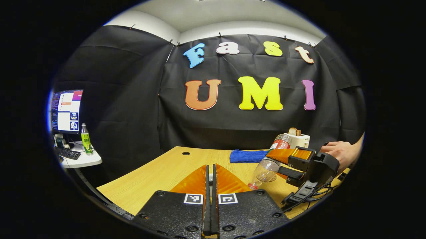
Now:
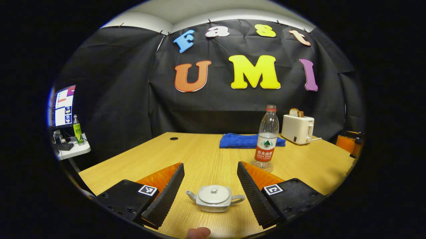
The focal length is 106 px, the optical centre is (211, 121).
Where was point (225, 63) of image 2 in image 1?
[234, 83]
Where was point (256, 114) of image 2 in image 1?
[260, 133]
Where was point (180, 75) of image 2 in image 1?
[191, 92]
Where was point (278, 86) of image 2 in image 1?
[280, 107]
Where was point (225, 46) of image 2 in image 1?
[235, 65]
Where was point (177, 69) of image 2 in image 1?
[188, 85]
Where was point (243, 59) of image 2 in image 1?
[251, 81]
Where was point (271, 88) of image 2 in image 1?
[274, 109]
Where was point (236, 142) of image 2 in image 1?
[244, 158]
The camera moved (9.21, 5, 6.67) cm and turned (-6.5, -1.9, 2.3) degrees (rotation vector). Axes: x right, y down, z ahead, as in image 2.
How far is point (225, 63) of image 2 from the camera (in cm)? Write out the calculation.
Match in image 1: (234, 83)
Lens distortion: too large to triangulate
Depth: about 66.1 cm
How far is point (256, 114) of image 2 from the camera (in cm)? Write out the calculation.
Match in image 1: (260, 133)
Lens distortion: small
With the camera's turn undone = (260, 133) rotated by (6.5, 1.9, -2.3) degrees = (264, 119)
Shift in x = 264 - 256 = 8 px, too small to triangulate
Depth: about 64.0 cm
